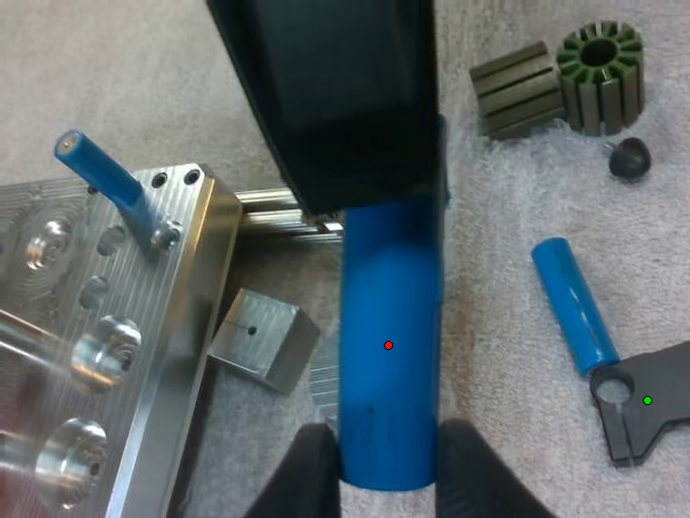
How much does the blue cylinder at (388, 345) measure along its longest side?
4.3 centimeters
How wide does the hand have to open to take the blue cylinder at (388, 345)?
1.5 centimeters
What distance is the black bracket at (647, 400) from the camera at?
26.6 centimeters
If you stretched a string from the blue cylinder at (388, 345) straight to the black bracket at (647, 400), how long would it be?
21.0 centimeters
